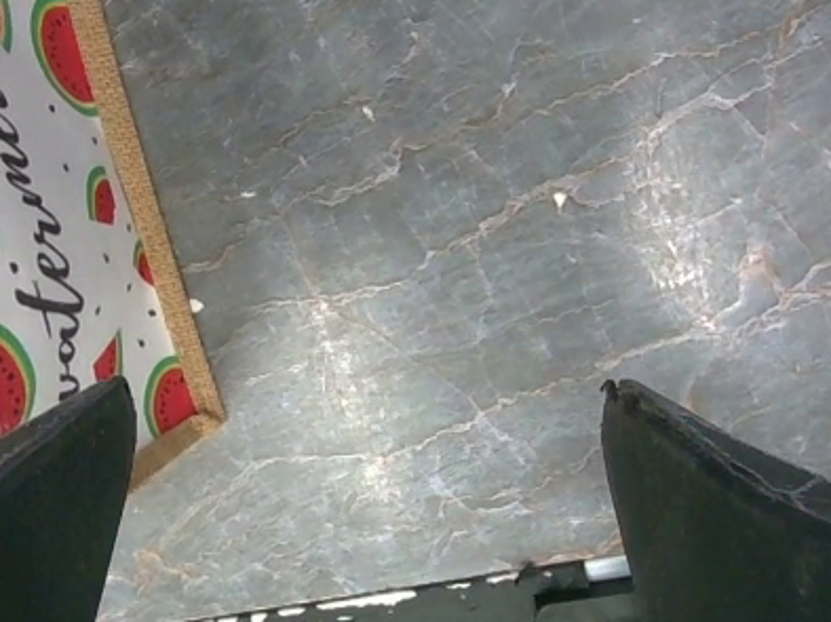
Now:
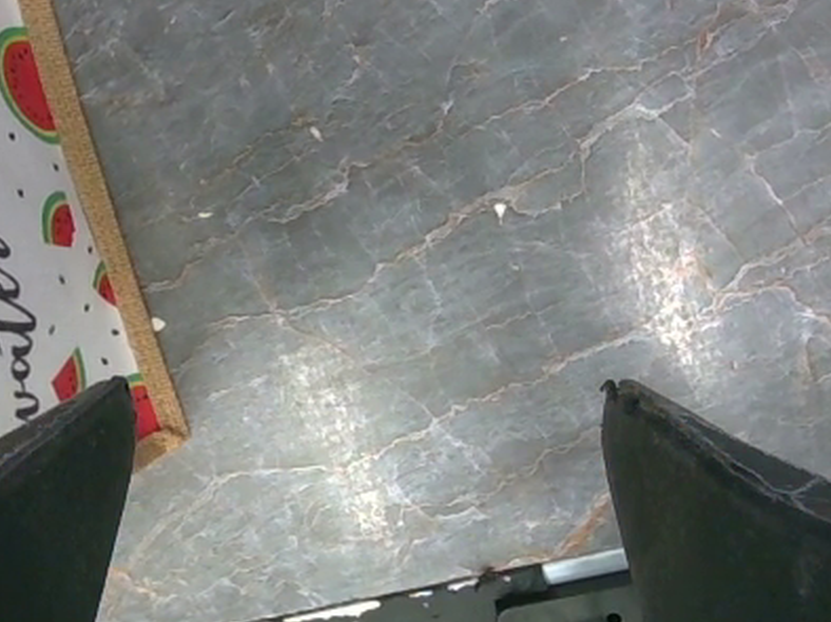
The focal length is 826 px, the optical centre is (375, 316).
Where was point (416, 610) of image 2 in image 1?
[453, 601]
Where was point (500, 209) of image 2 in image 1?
[560, 199]
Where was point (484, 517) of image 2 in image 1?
[527, 512]
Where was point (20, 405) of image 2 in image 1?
[63, 389]
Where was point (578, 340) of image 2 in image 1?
[635, 337]
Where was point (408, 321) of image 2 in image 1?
[457, 311]
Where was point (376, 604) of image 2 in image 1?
[412, 594]
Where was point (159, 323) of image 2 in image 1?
[197, 305]
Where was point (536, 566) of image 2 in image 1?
[578, 562]
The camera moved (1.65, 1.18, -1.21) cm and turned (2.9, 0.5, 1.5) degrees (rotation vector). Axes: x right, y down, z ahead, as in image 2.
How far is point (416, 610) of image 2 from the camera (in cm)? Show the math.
In image 1: (453, 601)
Lens distortion: small
Without the rotation = (453, 601) rotated by (-2.9, -0.5, -1.5) degrees = (455, 646)
Disparity in x = 455 - 416 = 39 px
Pixels from centre = 455 - 375 = 80 px
Depth = (focal length × move right - pixels from centre × move ahead) / disparity = (826 × 1.65 - 80 × (-1.21)) / 39 = (1362.9 - (-96.8)) / 39 = 1459.7 / 39 = 37.4 cm
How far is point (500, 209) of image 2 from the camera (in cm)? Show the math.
In image 1: (560, 199)
Lens distortion: small
Without the rotation = (560, 199) rotated by (-2.9, -0.5, -1.5) degrees = (549, 237)
Disparity in x = 549 - 500 = 49 px
Pixels from centre = 549 - 375 = 174 px
Depth = (focal length × move right - pixels from centre × move ahead) / disparity = (826 × 1.65 - 174 × (-1.21)) / 49 = (1362.9 - (-210.54)) / 49 = 1573.44 / 49 = 32.1 cm
